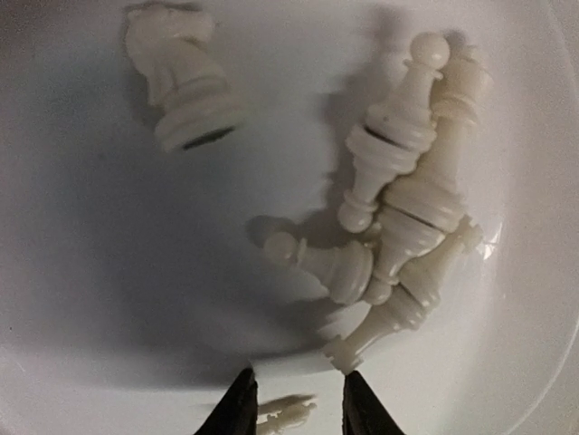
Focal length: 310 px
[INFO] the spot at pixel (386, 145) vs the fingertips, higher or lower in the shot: higher
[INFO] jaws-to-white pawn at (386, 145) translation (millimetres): right 17, up 77, back 3
